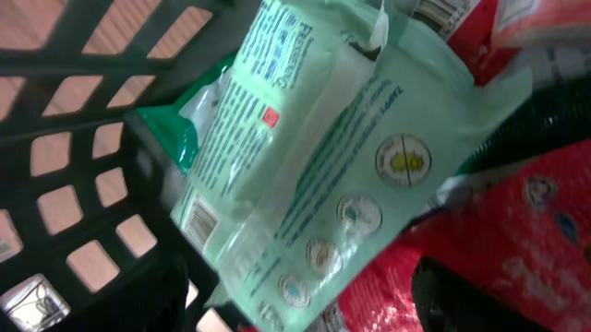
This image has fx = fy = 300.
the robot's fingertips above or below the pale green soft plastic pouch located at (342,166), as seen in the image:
below
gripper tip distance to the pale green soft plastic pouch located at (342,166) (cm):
4
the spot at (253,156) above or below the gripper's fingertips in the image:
above
